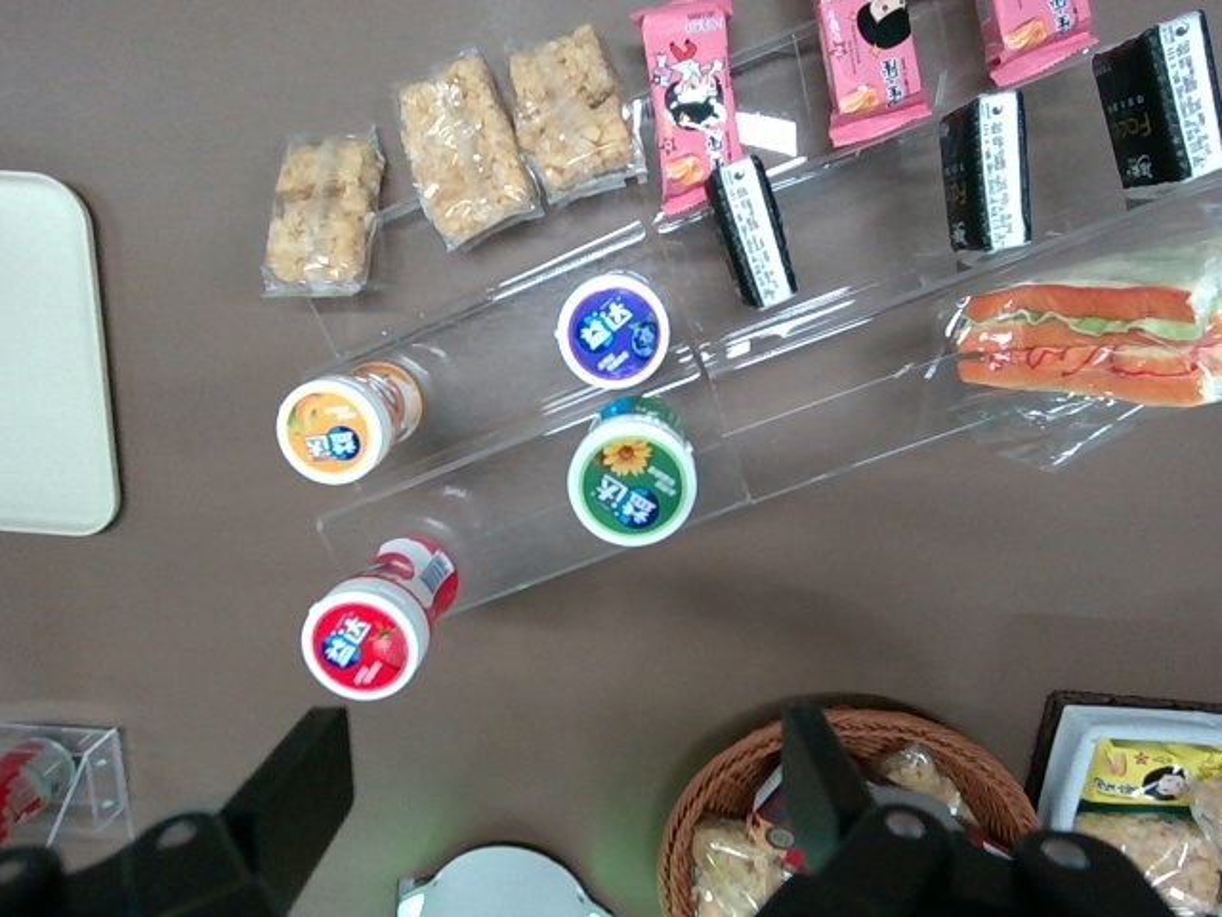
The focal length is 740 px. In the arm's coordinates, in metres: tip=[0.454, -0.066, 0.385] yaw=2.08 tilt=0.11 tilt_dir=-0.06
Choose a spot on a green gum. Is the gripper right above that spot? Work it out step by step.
Green gum: at (631, 476)
Going straight down, the gripper lands at: (621, 500)
Error right in the picture ≈ 0.004 m
Error up in the picture ≈ 0.010 m
Picture right, in the arm's axes = (cos(yaw), sin(yaw)) = (cos(2.08), sin(2.08)) = (-0.487, 0.873)
Picture up, in the arm's axes = (-sin(yaw), cos(yaw)) = (-0.873, -0.487)
Move = error right × picture right + error up × picture up = 0.004 × (-0.487, 0.873) + 0.010 × (-0.873, -0.487) = (-0.011, -0.001) m
Goal = tip + move = (0.454, -0.066) + (-0.011, -0.001) = (0.443, -0.067) m
Length of the move = √((-0.011)² + (-0.001)²) = 0.011 m
Lined up (within 0.02 m)? 0.011 < 0.02, so yes
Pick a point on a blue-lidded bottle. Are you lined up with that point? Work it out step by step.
Blue-lidded bottle: at (611, 331)
Going straight down, the gripper lands at: (621, 500)
Error right in the picture ≈ -0.007 m
Error up in the picture ≈ 0.067 m
Picture right, in the arm's axes = (cos(yaw), sin(yaw)) = (cos(2.08), sin(2.08)) = (-0.487, 0.873)
Picture up, in the arm's axes = (-sin(yaw), cos(yaw)) = (-0.873, -0.487)
Move = error right × picture right + error up × picture up = -0.007 × (-0.487, 0.873) + 0.067 × (-0.873, -0.487) = (-0.055, -0.039) m
Goal = tip + move = (0.454, -0.066) + (-0.055, -0.039) = (0.399, -0.105) m
Length of the move = √((-0.055)² + (-0.039)²) = 0.067 m
Lined up (within 0.02 m)? 0.067 ≥ 0.02, so no
